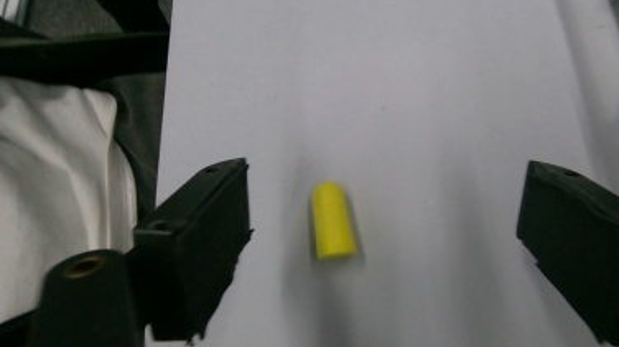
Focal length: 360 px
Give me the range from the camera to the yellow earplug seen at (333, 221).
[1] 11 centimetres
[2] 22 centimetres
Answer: [1] 11 centimetres
